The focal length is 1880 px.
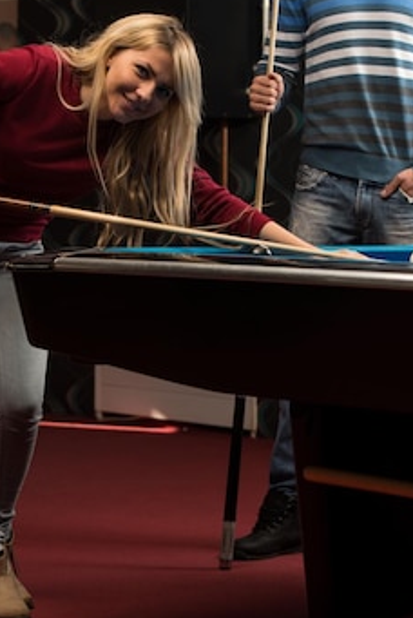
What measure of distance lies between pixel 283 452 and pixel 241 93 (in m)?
2.16

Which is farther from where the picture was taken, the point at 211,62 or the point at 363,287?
the point at 211,62

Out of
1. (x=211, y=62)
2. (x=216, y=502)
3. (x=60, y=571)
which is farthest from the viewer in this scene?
(x=211, y=62)

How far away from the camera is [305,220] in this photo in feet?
13.1

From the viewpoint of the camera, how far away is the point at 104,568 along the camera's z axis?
390 centimetres

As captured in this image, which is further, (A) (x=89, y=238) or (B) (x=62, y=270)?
(A) (x=89, y=238)

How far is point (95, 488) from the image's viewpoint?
496cm

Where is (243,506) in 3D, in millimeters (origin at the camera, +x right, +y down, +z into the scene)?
(93, 493, 4698)

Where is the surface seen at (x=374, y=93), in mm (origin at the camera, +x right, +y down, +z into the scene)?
(358, -461, 4050)

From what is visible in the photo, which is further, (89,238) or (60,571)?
(89,238)

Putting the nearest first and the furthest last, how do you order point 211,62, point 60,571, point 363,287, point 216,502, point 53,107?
point 363,287, point 53,107, point 60,571, point 216,502, point 211,62

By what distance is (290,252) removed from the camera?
10.2 feet

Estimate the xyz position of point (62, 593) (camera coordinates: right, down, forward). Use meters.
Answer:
(-0.28, 0.55, 3.65)

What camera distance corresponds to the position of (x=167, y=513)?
459cm

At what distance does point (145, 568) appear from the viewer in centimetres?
391

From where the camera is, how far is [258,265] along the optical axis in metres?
2.61

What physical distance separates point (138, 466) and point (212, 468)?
0.22 m

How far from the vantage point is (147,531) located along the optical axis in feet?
14.2

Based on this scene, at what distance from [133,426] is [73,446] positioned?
0.49 metres

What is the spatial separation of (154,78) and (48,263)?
0.50m

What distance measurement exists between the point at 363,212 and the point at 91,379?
269 cm

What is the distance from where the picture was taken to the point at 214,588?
3.71m

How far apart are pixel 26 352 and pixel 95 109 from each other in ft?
1.56
